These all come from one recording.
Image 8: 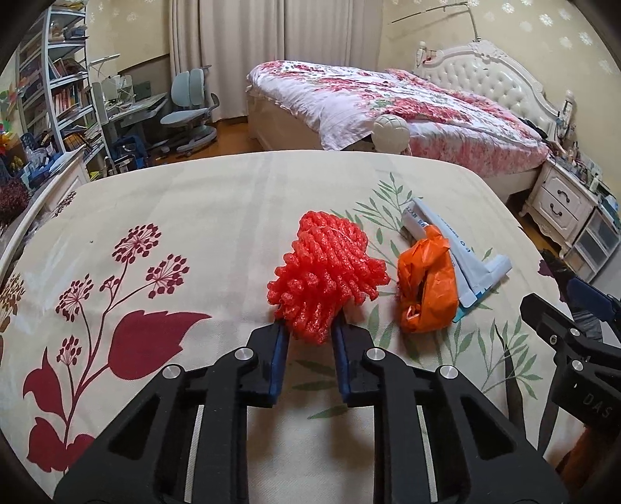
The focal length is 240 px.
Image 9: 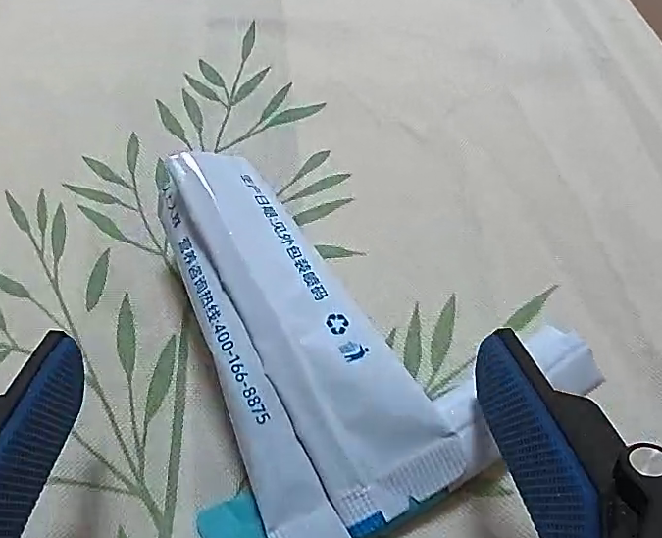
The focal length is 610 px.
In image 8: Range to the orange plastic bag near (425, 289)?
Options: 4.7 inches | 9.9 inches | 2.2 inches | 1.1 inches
4.7 inches
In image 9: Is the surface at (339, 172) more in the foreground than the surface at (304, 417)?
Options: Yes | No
No
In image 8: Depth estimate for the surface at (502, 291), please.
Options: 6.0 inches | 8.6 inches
6.0 inches
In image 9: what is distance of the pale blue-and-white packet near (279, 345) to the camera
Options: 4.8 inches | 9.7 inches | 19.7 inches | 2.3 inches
4.8 inches
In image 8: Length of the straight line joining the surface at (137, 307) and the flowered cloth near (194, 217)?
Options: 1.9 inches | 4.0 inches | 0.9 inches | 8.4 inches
4.0 inches
